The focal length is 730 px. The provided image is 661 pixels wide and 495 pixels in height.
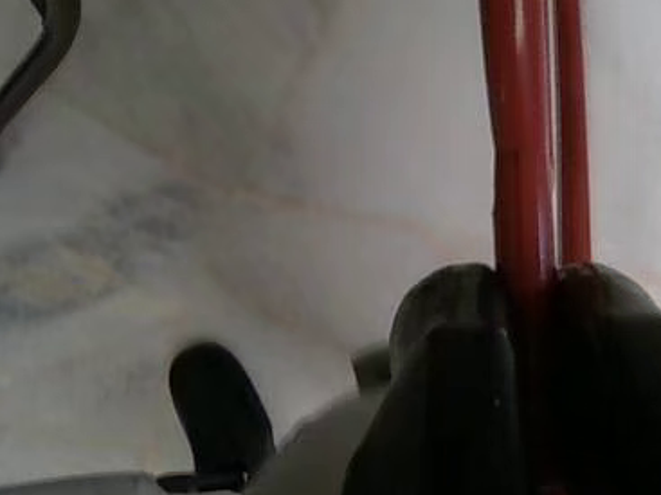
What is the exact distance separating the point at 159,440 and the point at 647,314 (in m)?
0.662

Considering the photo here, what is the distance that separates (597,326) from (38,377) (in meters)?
0.718

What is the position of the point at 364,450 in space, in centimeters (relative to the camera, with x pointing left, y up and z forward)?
(-0.3, -1.9, 6.8)

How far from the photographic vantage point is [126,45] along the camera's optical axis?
2.255 feet

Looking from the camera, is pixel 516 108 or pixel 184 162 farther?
pixel 184 162

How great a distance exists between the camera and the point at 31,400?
2.373ft

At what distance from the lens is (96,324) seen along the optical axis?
27.64 inches

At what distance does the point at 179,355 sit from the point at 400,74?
0.314 metres

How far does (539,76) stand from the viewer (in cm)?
8.2

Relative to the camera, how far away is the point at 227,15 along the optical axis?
0.666 m

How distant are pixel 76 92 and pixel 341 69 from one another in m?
0.247

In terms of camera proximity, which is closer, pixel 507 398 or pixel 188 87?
pixel 507 398

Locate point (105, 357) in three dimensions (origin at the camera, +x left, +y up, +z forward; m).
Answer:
(0.202, -0.099, 0.700)

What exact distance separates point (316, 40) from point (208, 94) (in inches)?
4.29

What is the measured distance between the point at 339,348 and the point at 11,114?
37.2 cm

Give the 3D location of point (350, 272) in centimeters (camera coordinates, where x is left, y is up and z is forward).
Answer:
(-1.8, -2.2, 64.2)

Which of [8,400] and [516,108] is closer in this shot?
[516,108]

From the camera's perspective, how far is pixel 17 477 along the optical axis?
73.4 cm

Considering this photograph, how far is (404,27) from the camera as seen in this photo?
24.88 inches

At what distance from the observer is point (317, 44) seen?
25.53 inches

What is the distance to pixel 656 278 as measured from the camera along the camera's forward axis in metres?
0.602
